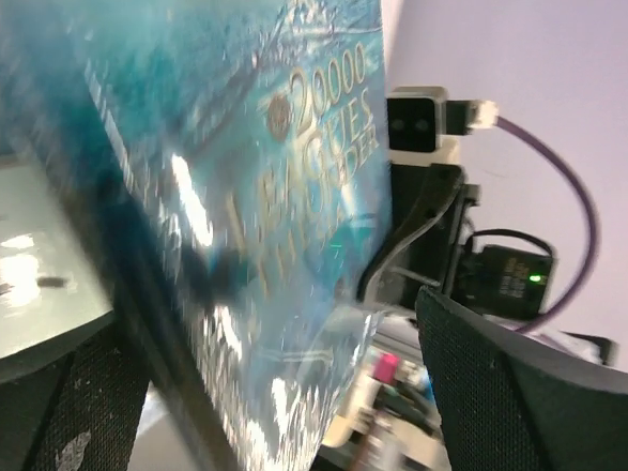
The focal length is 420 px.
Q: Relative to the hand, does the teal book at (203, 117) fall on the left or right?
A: left
